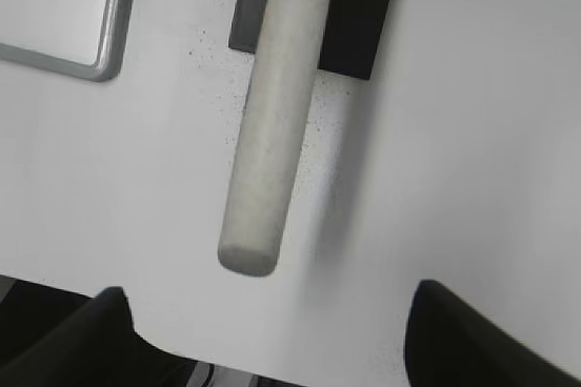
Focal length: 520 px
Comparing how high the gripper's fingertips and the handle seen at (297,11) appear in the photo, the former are lower.
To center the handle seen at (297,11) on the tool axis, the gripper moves 1cm to the right and 7cm up.
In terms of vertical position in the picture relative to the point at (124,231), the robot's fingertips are further down.
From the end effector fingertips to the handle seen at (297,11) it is 8cm.
